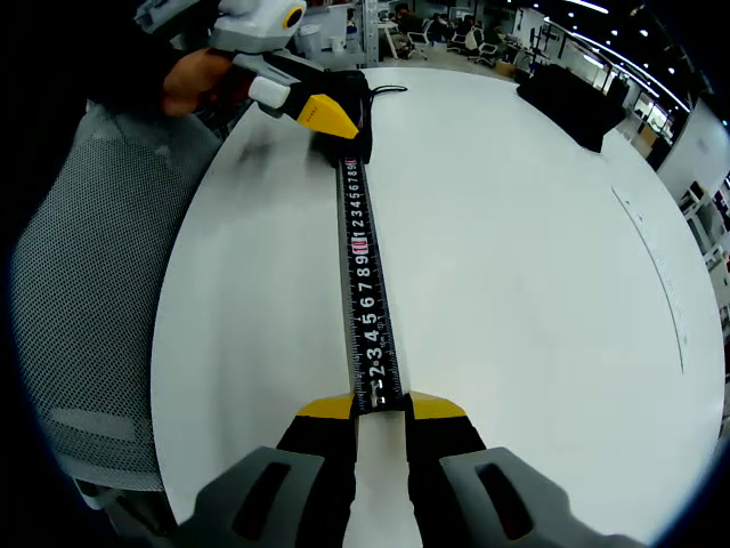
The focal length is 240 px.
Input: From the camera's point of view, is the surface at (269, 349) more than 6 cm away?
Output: yep
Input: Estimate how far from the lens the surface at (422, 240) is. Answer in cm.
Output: 17.3
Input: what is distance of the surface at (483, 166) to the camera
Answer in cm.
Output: 21.6
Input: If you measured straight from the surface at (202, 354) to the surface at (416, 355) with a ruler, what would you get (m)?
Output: 0.149
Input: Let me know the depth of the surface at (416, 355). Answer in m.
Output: 0.137
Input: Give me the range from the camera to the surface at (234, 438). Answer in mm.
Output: 112
